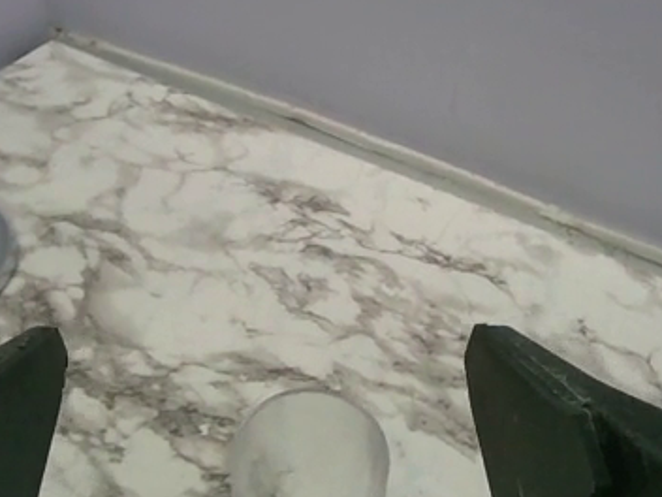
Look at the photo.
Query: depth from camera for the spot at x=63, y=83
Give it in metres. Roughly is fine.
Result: Roughly 0.77 m.
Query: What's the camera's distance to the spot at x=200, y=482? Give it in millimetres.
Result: Roughly 459 mm.
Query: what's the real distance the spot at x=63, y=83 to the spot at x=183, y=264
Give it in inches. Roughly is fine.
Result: Roughly 12 in.
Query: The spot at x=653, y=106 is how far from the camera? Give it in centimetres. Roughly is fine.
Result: Roughly 56 cm.
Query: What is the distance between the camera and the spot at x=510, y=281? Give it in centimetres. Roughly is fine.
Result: Roughly 59 cm.
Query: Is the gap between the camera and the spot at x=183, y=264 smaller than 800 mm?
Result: Yep.
